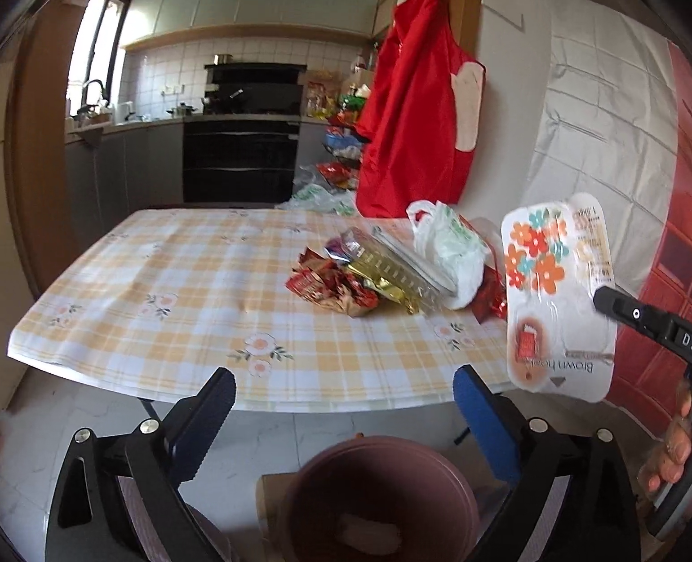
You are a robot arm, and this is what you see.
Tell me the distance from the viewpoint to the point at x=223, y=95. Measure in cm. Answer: about 172.6 cm
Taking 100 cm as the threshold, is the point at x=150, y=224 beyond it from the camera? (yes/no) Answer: no
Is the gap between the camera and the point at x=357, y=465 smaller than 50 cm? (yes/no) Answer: yes
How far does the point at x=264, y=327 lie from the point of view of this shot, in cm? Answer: about 34.3 cm
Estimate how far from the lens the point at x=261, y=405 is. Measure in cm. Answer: about 25.2 cm
